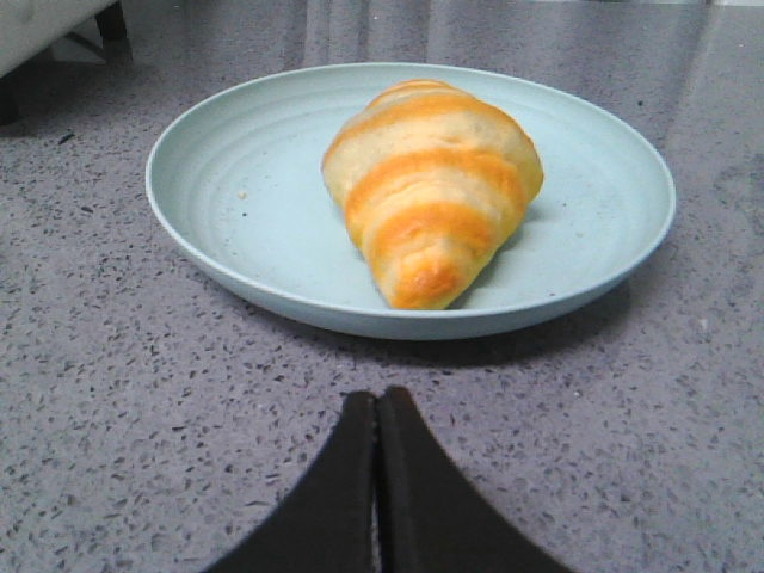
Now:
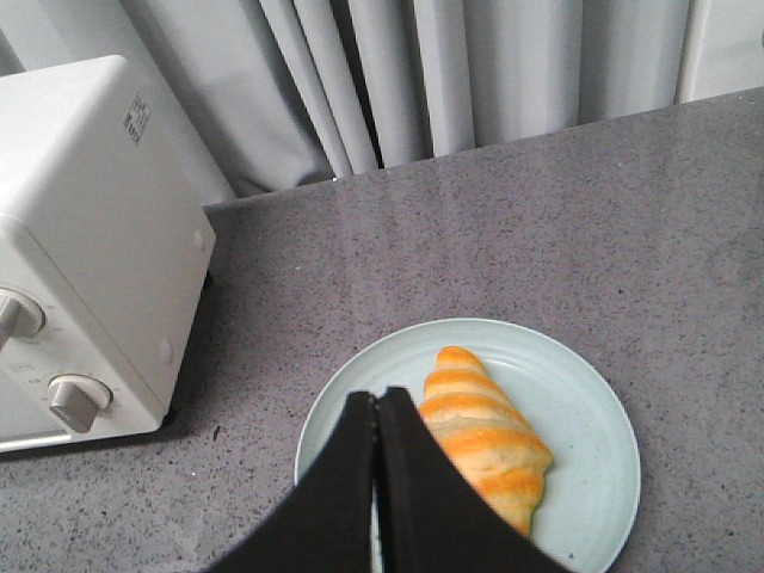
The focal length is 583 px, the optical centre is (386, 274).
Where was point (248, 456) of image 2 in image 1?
[101, 162]
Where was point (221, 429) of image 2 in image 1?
[74, 137]
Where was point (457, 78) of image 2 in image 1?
out of view
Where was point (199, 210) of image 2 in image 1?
out of view
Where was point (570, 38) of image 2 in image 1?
out of view
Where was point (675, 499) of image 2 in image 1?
[708, 269]
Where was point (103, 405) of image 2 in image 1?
out of view
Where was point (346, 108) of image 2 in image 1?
out of view
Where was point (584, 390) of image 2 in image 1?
[593, 147]
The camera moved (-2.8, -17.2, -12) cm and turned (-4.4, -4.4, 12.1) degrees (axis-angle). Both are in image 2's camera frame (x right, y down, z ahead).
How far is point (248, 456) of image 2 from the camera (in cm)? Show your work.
Same point in image 1: (101, 162)
Lens distortion: small
Without the rotation = (101, 162) rotated by (4.4, 4.4, -12.1) degrees = (130, 177)
Parallax in y = 177 - 456 = -279 px
Pixels from centre = 177 - 274 = -97 px
Depth = (focal length × move down - pixels from centre × move ahead) / parallax = (583 × (-17.2) - (-97) × (-12)) / (-279) = (-10027.6 - 1164) / (-279) = -11191.6 / (-279) = 40.1 cm
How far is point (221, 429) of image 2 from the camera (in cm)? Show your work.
Same point in image 1: (74, 137)
Lens distortion: small
Without the rotation = (74, 137) rotated by (4.4, 4.4, -12.1) degrees = (99, 158)
Parallax in y = 158 - 429 = -271 px
Pixels from centre = 158 - 274 = -116 px
Depth = (focal length × move down - pixels from centre × move ahead) / parallax = (583 × (-17.2) - (-116) × (-12)) / (-271) = (-10027.6 - 1392) / (-271) = -11419.6 / (-271) = 42.1 cm
